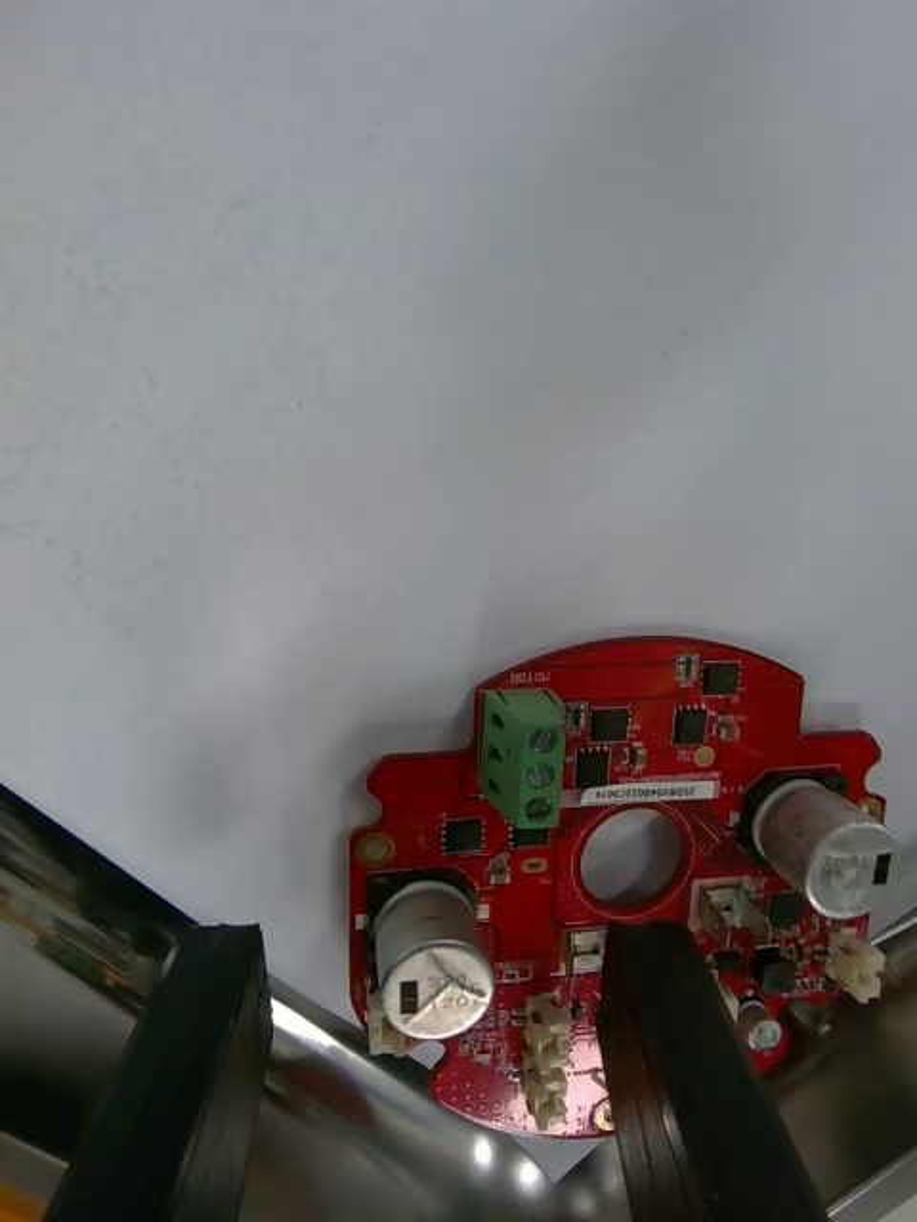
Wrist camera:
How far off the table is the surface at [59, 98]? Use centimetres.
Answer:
about 0.0 cm
